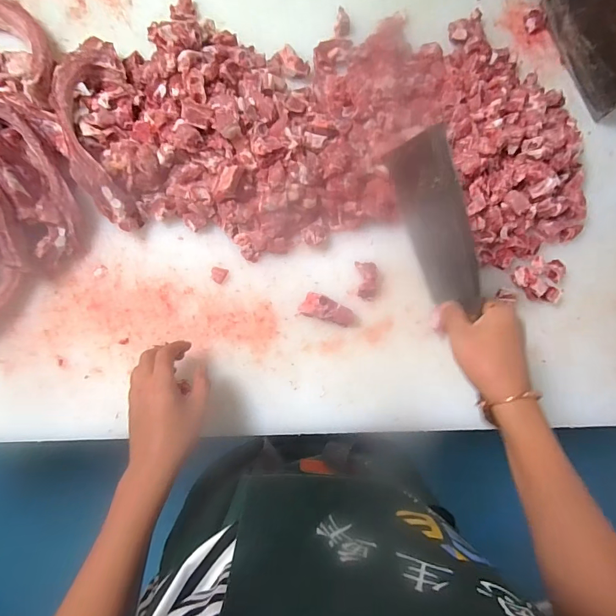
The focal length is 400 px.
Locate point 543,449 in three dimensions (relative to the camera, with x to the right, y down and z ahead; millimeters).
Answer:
(225, 135, 379)

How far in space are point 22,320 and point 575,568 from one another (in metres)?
0.667

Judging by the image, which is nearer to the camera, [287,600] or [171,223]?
[287,600]

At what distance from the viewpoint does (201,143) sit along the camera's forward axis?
53.1 centimetres

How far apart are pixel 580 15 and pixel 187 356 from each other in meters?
0.773

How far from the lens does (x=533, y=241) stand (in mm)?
613

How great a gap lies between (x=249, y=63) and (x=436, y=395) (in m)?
0.553

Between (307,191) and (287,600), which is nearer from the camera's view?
(287,600)

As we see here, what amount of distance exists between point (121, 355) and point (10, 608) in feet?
3.846

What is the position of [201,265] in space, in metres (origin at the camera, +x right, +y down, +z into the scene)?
(-0.154, -0.061, 0.570)

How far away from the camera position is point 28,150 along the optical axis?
0.505 meters

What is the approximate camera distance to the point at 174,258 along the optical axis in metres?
0.567

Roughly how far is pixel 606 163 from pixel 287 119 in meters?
0.534

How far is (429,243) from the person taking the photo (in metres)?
0.469

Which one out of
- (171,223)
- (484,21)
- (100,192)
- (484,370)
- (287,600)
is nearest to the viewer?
(287,600)

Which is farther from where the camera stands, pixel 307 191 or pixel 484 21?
pixel 484 21

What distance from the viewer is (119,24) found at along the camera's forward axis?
584 millimetres

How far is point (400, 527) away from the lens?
0.957 ft

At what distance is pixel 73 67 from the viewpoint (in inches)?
20.17

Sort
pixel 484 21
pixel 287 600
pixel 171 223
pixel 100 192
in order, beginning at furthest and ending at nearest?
1. pixel 484 21
2. pixel 171 223
3. pixel 100 192
4. pixel 287 600

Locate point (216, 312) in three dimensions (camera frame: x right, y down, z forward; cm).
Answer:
(-13.1, 0.6, 56.7)

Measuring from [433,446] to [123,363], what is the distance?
43.0cm

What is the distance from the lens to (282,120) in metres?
0.555
